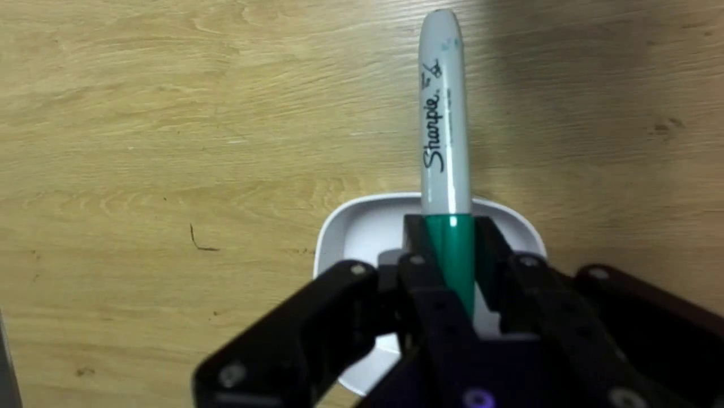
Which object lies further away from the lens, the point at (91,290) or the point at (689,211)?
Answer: The point at (91,290).
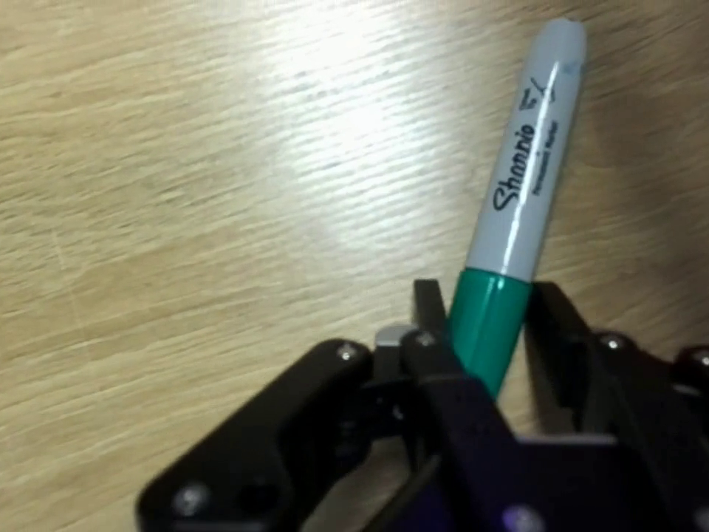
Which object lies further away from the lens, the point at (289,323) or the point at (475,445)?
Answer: The point at (289,323).
